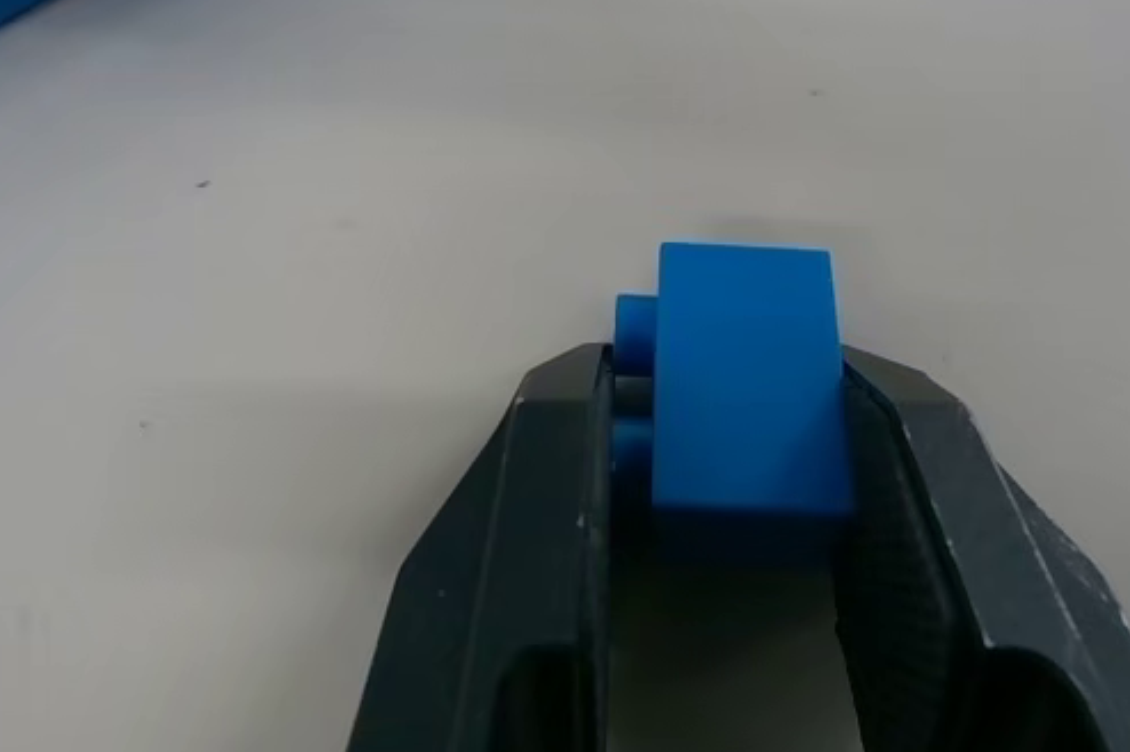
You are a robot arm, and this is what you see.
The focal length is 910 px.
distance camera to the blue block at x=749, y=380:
83 millimetres
